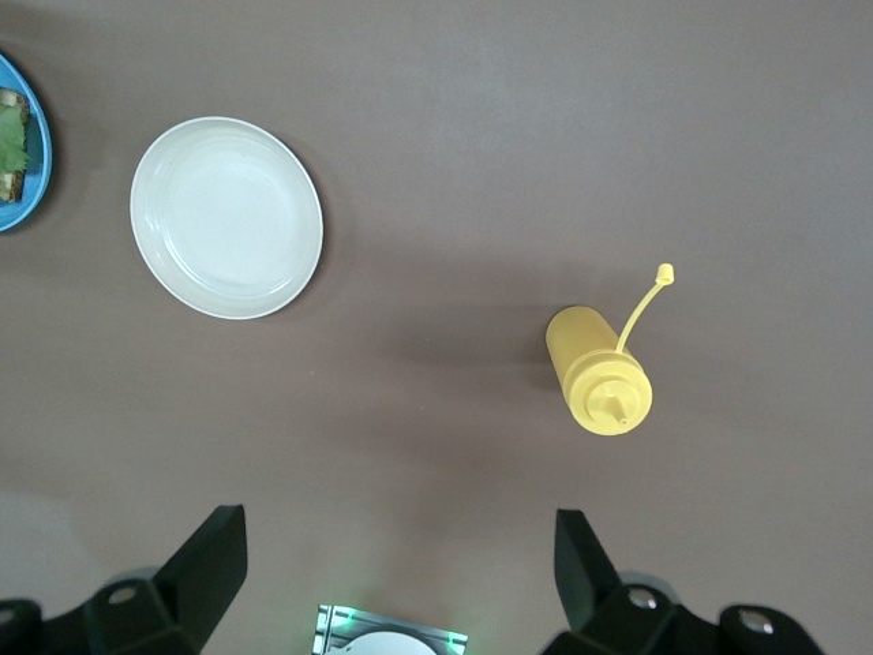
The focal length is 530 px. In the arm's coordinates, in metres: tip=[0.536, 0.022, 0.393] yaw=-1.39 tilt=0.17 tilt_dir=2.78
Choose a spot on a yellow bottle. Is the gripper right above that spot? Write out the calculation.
Yellow bottle: at (604, 382)
Where the gripper would land: (460, 286)
Error right in the image ≈ 0.114 m
Error up in the image ≈ -0.040 m
Image right, in the arm's axes = (cos(yaw), sin(yaw)) = (cos(-1.39), sin(-1.39)) = (0.180, -0.984)
Image up, in the arm's axes = (-sin(yaw), cos(yaw)) = (0.984, 0.180)
Move = error right × image right + error up × image up = 0.114 × (0.180, -0.984) + (-0.040) × (0.984, 0.180) = (-0.019, -0.119) m
Target = tip + move = (0.536, 0.022) + (-0.019, -0.119) = (0.517, -0.097) m
Distance to move = √((-0.019)² + (-0.119)²) = 0.121 m
Lined up (within 0.02 m)? 0.121 ≥ 0.02, so no
